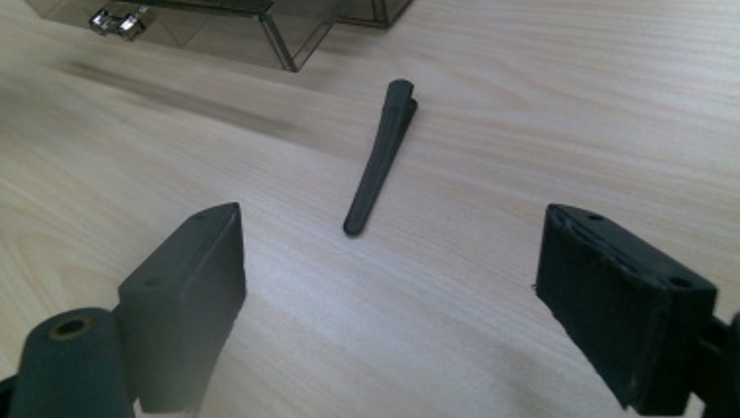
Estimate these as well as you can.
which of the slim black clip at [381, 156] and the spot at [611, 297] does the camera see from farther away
the slim black clip at [381, 156]
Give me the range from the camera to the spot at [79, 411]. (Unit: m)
0.046 metres
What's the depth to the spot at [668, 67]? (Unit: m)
0.191 metres
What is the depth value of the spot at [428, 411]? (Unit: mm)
130 millimetres
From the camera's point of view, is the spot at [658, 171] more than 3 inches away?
yes
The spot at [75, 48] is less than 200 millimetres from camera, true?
no
